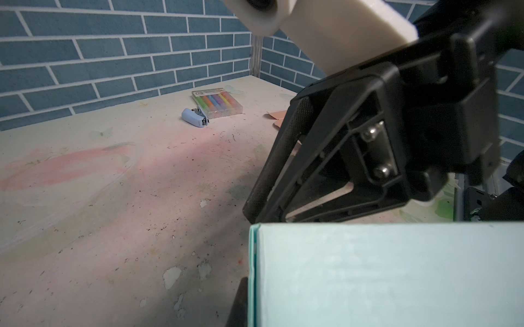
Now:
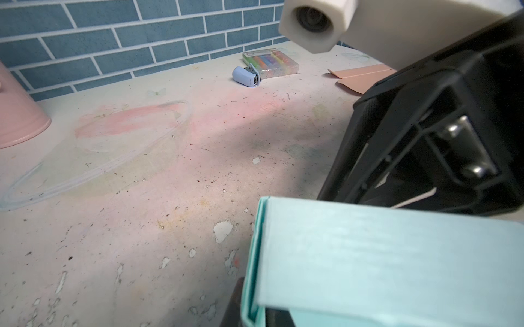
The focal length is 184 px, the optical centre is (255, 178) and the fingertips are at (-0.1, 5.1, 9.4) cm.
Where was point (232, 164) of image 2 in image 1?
[181, 209]
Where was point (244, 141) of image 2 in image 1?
[192, 184]
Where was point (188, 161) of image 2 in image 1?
[138, 209]
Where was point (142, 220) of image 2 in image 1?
[90, 278]
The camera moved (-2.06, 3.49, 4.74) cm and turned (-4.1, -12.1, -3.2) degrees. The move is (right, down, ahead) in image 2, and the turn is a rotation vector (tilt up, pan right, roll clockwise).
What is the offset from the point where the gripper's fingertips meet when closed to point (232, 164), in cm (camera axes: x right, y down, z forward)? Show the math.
Same point in image 1: (181, 209)
Lens distortion: small, but non-square pixels can throw off triangulation
Depth ≈ 24.3 cm
Right of the camera ≈ -3.1 cm
Down from the camera ≈ -1.7 cm
Offset = (right, down, depth) - fingertips = (-3.1, -1.7, 24.3) - (-0.1, 5.1, 9.4) = (-3.0, -6.8, 14.9) cm
Would closing now pinch that exact spot? no
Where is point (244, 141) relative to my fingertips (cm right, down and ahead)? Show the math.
Same point in image 1: (192, 184)
Lens distortion: small, but non-square pixels can throw off triangulation
Depth ≈ 27.5 cm
Right of the camera ≈ -1.6 cm
Down from the camera ≈ -5.2 cm
Offset = (right, down, depth) - fingertips = (-1.6, -5.2, 27.5) - (-0.1, 5.1, 9.4) = (-1.5, -10.3, 18.1) cm
Would closing now pinch that exact spot? no
